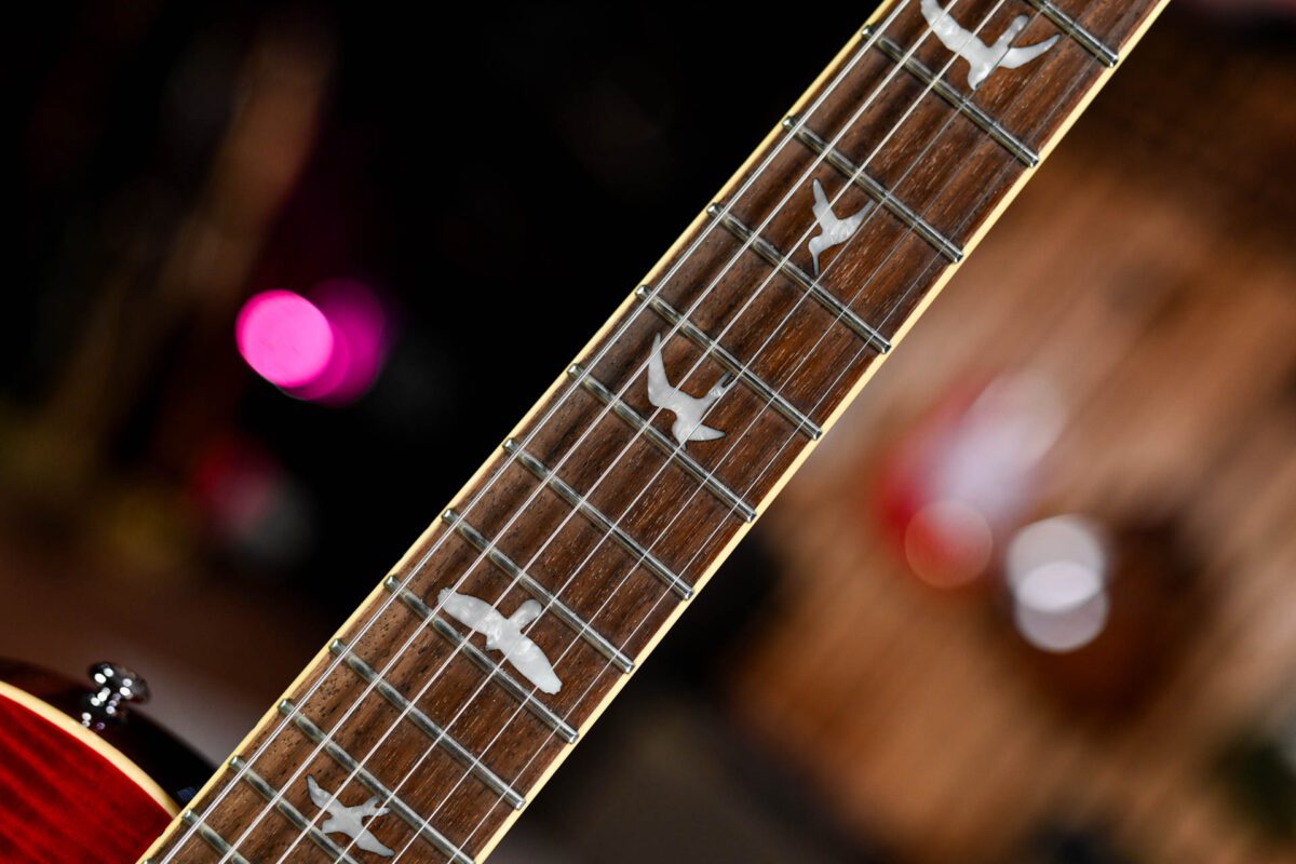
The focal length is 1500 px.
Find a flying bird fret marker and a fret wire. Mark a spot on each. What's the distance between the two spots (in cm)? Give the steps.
Flying bird fret marker: at (504, 635), depth ≈ 31.3 cm
Fret wire: at (961, 104), depth ≈ 31.6 cm
Difference across the image ≈ 14.7 cm
Depth difference = 31.6 - 31.3 = 0.3 cm
Straight-line distance = √(difference across the image² + depth difference²) = √(14.7² + 0.3²) = 14.7 cm
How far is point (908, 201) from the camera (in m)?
0.316
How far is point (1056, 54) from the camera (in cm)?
31.7
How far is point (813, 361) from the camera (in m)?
0.316
